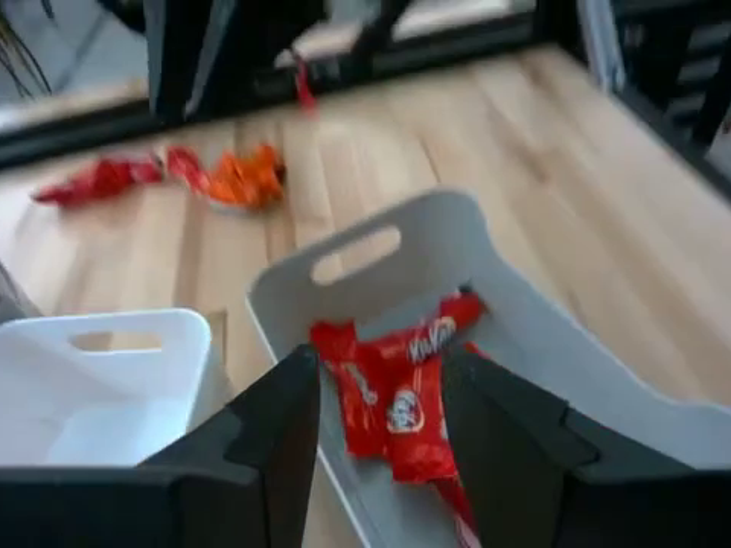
What's the distance from my viewpoint to the red sweets near x=387, y=399? A rough figure will do. Use a full sentence.
The red sweets near x=387, y=399 has a depth from the camera of 268 millimeters.
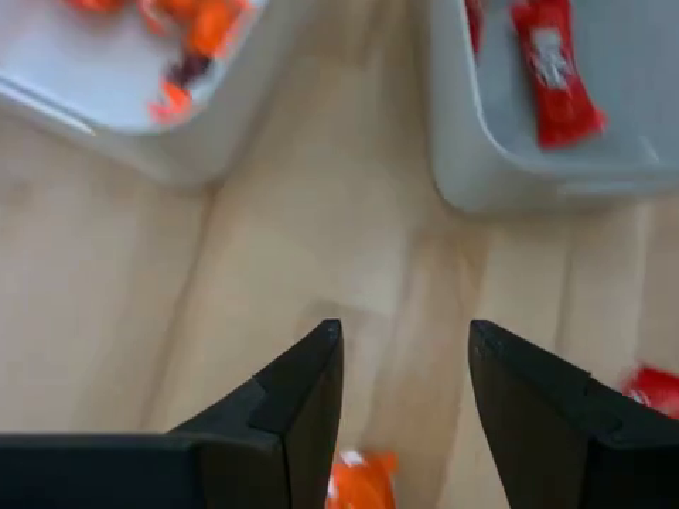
What's the distance from my viewpoint to the point at x=47, y=317? A rough figure will do. Use a full sentence.
The point at x=47, y=317 has a depth from the camera of 215 millimeters.
